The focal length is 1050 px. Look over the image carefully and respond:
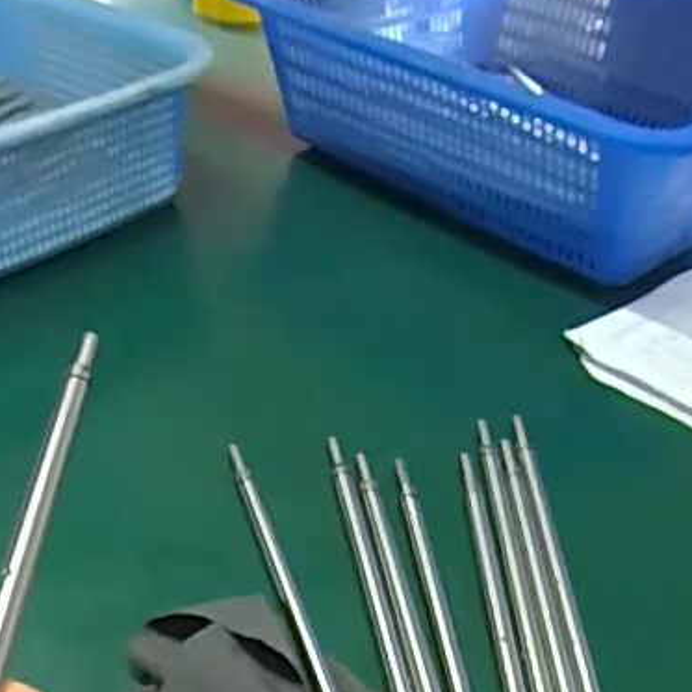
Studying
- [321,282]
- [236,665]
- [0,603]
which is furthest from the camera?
[321,282]

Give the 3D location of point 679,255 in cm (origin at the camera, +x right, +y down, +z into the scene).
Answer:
(19.0, -5.2, 58.9)

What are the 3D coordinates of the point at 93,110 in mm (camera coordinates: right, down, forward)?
(-124, -116, 534)

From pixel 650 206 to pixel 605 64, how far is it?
257 millimetres

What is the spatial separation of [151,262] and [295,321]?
0.096 m

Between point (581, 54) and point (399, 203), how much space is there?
0.700ft

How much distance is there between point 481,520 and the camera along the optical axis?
0.418 meters

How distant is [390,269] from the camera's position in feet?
2.094

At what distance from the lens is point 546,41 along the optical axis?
772mm

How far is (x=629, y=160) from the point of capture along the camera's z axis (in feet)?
1.673

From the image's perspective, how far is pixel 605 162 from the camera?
522 millimetres

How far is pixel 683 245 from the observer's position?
1.946 ft

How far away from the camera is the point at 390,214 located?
641 mm

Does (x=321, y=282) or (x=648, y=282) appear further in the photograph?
(x=321, y=282)

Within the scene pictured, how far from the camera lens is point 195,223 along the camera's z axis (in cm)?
67.7

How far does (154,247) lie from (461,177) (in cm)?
18.9

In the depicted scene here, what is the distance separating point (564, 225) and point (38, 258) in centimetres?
28.3

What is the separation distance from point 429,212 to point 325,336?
0.101m

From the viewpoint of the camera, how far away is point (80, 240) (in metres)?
0.586

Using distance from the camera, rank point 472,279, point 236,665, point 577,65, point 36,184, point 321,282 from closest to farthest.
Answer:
point 236,665, point 36,184, point 472,279, point 321,282, point 577,65

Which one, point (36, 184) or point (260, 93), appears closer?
point (36, 184)

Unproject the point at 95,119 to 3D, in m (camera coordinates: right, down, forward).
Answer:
(-0.125, -0.113, 0.539)

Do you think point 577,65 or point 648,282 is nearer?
point 648,282
